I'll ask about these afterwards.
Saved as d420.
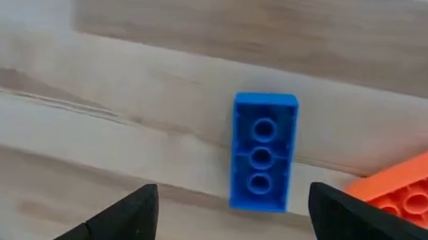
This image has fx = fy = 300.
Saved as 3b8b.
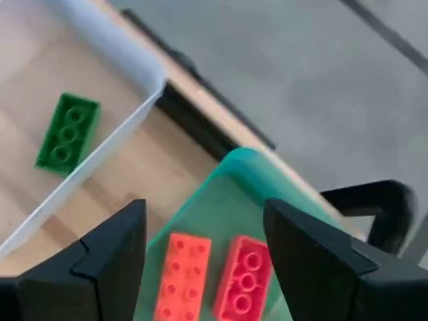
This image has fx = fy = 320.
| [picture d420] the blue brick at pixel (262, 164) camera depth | 165 millimeters |
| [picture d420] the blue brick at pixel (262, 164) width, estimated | 32 millimeters |
